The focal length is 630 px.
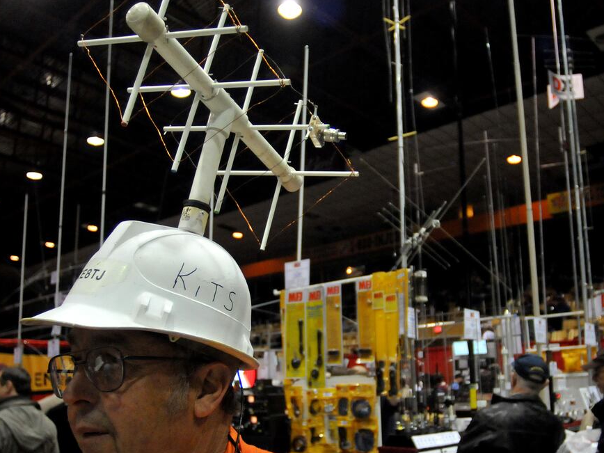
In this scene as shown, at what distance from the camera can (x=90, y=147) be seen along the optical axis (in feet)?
26.0

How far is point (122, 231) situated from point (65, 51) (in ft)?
24.6

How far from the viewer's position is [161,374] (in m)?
1.00

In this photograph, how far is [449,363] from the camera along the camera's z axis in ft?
39.3

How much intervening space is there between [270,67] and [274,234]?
55cm

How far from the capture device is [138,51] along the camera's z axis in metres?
3.77

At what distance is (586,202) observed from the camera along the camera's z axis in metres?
13.5

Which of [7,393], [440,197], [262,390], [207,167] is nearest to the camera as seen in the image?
[207,167]

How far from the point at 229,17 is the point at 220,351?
915 mm

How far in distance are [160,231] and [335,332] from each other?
3.69 m

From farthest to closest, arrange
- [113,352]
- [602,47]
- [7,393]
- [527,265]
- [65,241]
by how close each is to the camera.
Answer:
1. [527,265]
2. [65,241]
3. [602,47]
4. [7,393]
5. [113,352]

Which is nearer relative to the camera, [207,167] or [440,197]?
[207,167]

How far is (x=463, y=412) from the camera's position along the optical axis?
5618 mm

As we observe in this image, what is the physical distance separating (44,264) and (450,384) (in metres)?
8.04

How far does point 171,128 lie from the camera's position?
1.40 metres

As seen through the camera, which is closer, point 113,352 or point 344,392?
point 113,352

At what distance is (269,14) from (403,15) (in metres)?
1.93

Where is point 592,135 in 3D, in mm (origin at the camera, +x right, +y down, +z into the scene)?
(5647, -1774, 11912)

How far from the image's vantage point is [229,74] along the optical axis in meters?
1.78

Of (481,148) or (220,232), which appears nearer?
(220,232)

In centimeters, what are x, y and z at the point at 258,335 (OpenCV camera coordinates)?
(-106, 273, 1575)

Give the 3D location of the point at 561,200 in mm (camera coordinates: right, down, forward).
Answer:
(5567, -555, 13156)

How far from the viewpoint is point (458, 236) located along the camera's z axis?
16.0 metres
